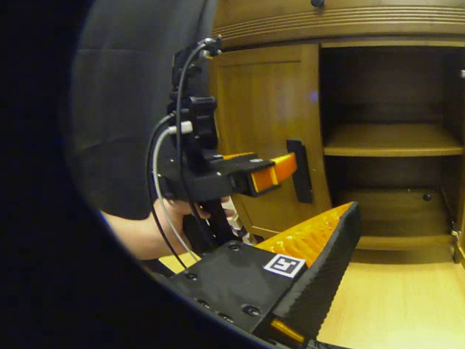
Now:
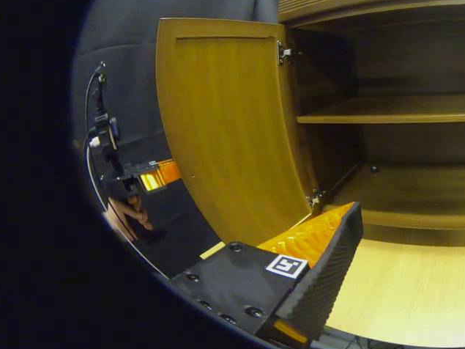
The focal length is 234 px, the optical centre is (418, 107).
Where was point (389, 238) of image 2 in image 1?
hidden
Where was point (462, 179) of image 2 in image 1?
[382, 202]
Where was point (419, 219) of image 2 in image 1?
hidden
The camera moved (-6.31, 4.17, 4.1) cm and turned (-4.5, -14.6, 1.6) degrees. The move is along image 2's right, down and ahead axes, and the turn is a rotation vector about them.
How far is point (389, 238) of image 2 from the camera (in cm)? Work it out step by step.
Same point in image 1: hidden, so can't triangulate
Depth: about 51.9 cm
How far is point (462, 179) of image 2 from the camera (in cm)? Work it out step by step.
Same point in image 1: (382, 202)
Lens distortion: too large to triangulate
Depth: about 68.9 cm
